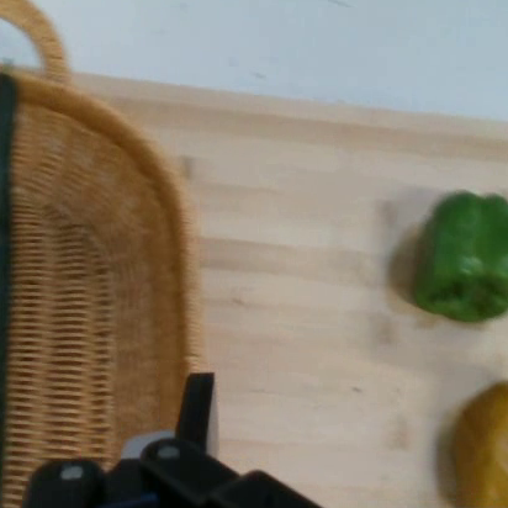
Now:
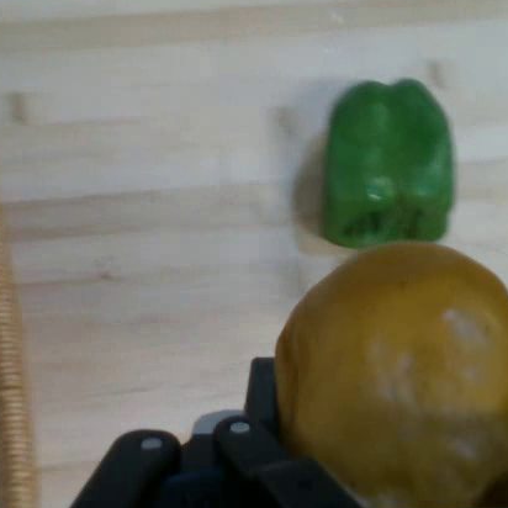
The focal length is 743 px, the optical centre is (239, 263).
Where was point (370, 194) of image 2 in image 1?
[463, 269]
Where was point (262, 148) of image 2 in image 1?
[367, 226]
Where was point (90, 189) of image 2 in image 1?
[233, 234]
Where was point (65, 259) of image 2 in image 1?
[209, 283]
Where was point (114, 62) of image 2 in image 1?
[259, 143]
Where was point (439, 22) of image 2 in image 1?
out of view
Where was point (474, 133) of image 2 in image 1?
out of view
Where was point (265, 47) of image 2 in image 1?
[375, 152]
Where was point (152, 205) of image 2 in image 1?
[279, 254]
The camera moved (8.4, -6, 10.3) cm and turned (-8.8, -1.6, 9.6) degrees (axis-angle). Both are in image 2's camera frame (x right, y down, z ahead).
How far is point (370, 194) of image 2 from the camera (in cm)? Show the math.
Same point in image 1: (463, 269)
Lens distortion: small
Corrected for the turn = (463, 269) rotated by (8.8, 1.6, -9.6) degrees = (477, 114)
Disparity in x = 477 - 370 = 107 px
Pixels from centre = 477 - 239 = 238 px
Depth = (focal length * move right - pixels from centre * move ahead) / disparity = (743 * 8.4 - 238 * 10.3) / 107 = (6241.2 - 2451.4) / 107 = 3789.8 / 107 = 35.4 cm
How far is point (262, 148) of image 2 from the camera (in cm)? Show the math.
Same point in image 1: (367, 226)
Lens distortion: small
Corrected for the turn = (367, 226) rotated by (8.8, 1.6, -9.6) degrees = (374, 86)
Disparity in x = 374 - 262 = 112 px
Pixels from centre = 374 - 239 = 135 px
Depth = (focal length * move right - pixels from centre * move ahead) / disparity = (743 * 8.4 - 135 * 10.3) / 112 = (6241.2 - 1390.5) / 112 = 4850.7 / 112 = 43.3 cm
